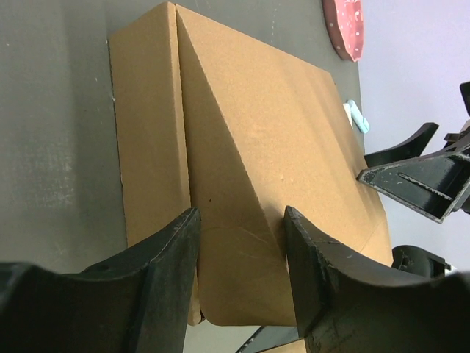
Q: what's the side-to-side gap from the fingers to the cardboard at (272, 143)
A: Right 0.7 inches.
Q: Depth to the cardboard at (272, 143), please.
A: About 6.9 inches.
